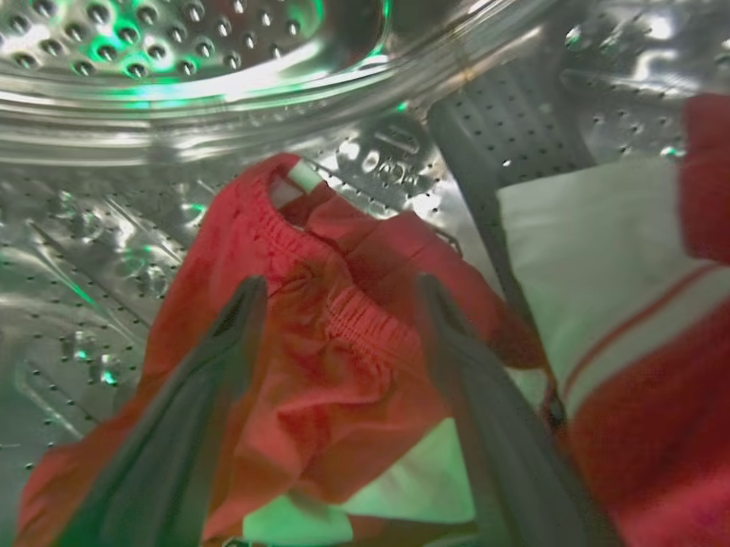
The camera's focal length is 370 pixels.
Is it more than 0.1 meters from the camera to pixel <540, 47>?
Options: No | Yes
Yes
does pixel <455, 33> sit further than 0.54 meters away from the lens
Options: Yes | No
No
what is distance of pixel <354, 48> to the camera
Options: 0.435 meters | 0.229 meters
0.229 meters
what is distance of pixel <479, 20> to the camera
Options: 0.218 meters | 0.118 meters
0.218 meters
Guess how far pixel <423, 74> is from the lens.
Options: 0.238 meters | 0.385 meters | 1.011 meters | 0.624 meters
0.238 meters
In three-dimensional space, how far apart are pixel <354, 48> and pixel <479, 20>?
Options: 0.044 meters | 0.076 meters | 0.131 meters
0.076 meters
